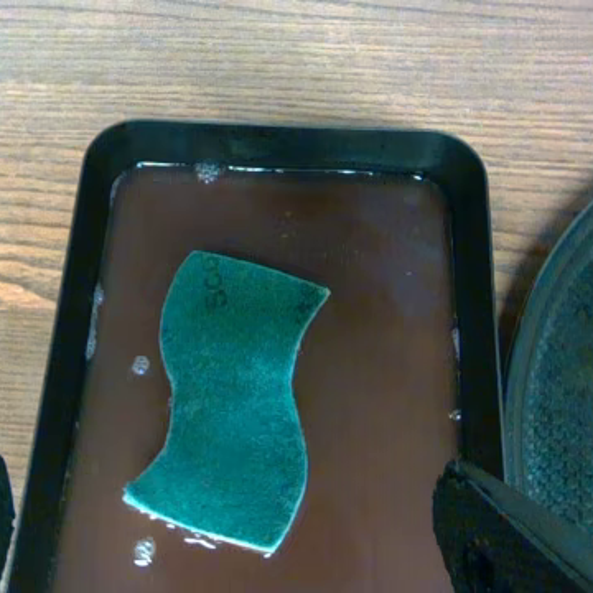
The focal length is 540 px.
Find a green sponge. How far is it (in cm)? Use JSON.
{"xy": [221, 485], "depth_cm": 21.6}
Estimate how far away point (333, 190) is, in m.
0.277
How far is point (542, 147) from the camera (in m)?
0.288
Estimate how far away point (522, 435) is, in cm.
23.3
